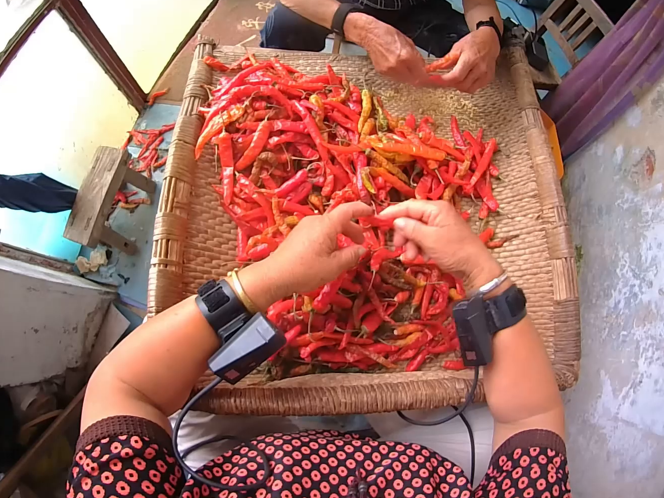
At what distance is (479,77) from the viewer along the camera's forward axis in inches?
15.75

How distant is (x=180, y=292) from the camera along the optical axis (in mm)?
334

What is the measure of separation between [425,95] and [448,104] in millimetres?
44

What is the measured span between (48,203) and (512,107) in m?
1.070

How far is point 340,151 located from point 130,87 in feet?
2.813

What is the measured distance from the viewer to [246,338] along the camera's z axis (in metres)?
0.248

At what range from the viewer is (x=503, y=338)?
0.272 metres

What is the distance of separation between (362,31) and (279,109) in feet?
0.637

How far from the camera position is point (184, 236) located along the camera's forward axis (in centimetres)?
36.4

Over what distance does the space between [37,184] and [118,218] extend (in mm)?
330

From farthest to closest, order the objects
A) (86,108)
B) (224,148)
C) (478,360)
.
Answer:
(86,108)
(224,148)
(478,360)

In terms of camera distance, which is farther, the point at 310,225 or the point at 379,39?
the point at 379,39

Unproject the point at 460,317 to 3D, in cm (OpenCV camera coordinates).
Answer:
(12.0, 6.3, 26.5)

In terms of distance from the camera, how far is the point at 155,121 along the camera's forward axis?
0.876 m

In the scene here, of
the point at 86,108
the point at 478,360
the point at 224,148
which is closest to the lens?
the point at 478,360

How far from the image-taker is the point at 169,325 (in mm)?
244

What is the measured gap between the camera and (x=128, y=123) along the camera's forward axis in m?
0.840

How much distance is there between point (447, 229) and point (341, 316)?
188 mm

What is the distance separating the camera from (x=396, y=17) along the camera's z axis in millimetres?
594

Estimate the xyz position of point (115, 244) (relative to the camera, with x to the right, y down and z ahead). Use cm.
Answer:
(-60.4, -1.6, 71.7)

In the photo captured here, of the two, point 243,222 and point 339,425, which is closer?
point 243,222

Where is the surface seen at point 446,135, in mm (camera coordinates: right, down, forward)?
(208, -200, 499)
